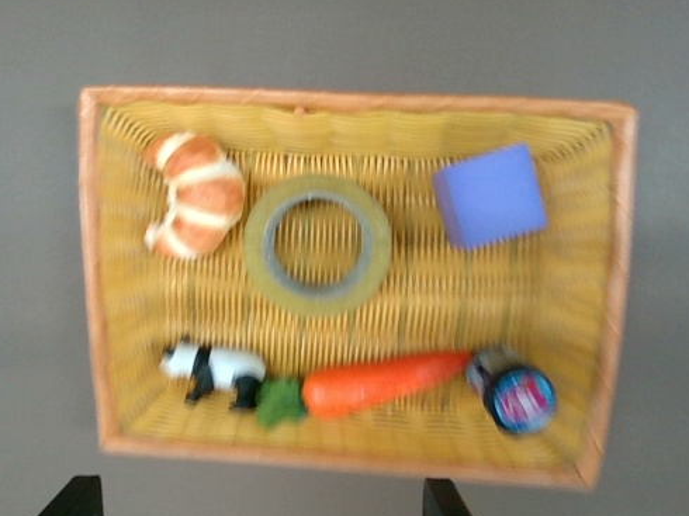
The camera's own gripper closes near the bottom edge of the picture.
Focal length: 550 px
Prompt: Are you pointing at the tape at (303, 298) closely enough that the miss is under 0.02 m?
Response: no

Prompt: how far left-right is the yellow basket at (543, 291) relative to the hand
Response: right: 0.213 m

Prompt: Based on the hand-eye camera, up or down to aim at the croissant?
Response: up

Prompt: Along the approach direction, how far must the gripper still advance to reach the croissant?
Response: 0.261 m

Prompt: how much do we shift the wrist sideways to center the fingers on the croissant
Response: left: 0.059 m

